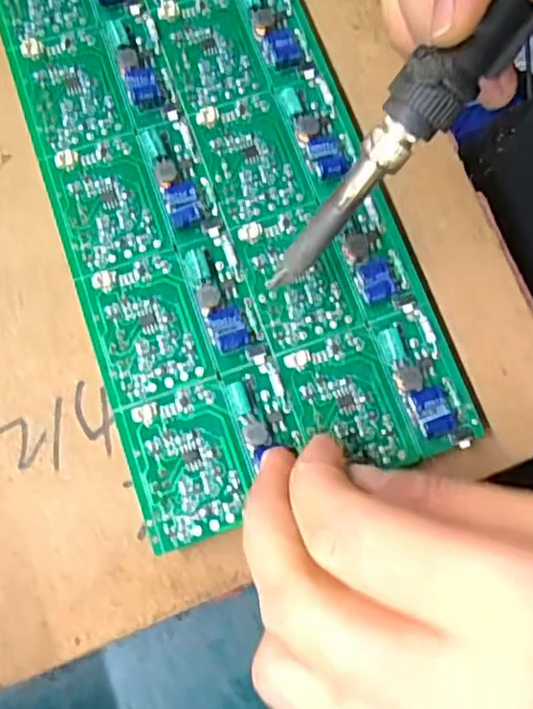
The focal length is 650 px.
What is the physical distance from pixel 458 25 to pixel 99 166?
0.409 ft

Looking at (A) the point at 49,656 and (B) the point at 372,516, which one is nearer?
(B) the point at 372,516

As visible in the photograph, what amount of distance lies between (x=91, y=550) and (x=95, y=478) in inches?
0.87

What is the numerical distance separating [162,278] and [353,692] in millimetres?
129

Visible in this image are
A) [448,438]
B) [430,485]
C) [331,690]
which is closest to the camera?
[331,690]

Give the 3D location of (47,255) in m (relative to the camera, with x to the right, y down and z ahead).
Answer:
(-0.077, -0.036, 0.224)

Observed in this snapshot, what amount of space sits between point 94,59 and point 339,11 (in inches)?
3.77

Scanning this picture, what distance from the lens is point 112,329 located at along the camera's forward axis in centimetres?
20.8

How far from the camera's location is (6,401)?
21.7 cm

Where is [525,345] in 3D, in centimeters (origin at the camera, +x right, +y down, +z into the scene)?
(8.8, -0.4, 22.1)

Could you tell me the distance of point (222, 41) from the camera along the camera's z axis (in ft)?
0.741

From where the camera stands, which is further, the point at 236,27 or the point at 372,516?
the point at 236,27

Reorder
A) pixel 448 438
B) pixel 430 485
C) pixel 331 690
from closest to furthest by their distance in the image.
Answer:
1. pixel 331 690
2. pixel 430 485
3. pixel 448 438

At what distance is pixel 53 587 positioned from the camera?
20.9 centimetres

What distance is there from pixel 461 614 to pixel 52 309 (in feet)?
0.518

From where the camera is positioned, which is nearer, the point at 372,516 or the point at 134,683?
the point at 372,516

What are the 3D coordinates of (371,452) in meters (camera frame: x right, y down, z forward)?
(0.032, 0.029, 0.203)

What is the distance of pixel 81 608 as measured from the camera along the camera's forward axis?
0.680 feet

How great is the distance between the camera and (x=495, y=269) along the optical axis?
22.5cm

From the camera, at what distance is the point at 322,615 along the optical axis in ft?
0.469

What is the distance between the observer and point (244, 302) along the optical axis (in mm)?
210

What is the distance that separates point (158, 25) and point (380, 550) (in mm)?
192

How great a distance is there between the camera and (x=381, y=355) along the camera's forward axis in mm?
207
